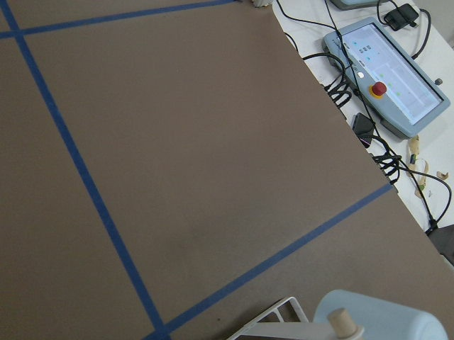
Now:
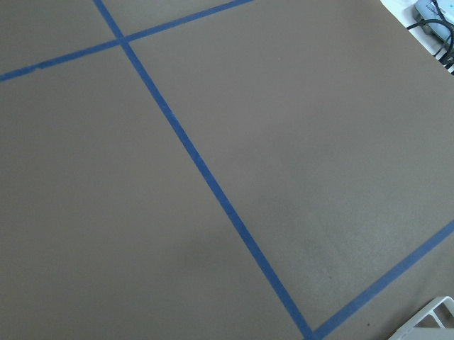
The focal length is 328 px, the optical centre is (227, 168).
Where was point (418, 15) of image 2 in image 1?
[325, 47]
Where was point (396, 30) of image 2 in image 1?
[290, 59]
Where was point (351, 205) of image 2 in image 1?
[222, 211]
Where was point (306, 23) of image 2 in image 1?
[210, 41]
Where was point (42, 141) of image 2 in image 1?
out of view
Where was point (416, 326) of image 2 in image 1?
[259, 321]
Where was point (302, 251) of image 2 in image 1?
[167, 250]
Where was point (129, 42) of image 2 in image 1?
[24, 36]
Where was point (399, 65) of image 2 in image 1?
[289, 90]
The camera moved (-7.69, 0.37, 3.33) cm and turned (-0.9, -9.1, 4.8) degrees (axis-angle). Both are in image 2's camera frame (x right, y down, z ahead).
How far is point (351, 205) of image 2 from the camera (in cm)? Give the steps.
Match in image 1: (222, 211)
Lens distortion: small
Without the rotation = (222, 211) rotated by (0.9, 9.1, -4.8) degrees = (278, 204)
Disparity in x = 278 - 351 = -73 px
Pixels from centre = 278 - 227 = 51 px
Depth = (focal length * move right - pixels from centre * move ahead) / disparity = (328 * (-7.69) - 51 * 3.33) / (-73) = (-2522.32 - 169.83) / (-73) = -2692.15 / (-73) = 36.9 cm
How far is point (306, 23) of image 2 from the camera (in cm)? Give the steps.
Match in image 1: (210, 41)
Lens distortion: small
Without the rotation = (210, 41) rotated by (0.9, 9.1, -4.8) degrees = (251, 34)
Disparity in x = 251 - 306 = -55 px
Pixels from centre = 251 - 227 = 24 px
Depth = (focal length * move right - pixels from centre * move ahead) / disparity = (328 * (-7.69) - 24 * 3.33) / (-55) = (-2522.32 - 79.92) / (-55) = -2602.24 / (-55) = 47.3 cm
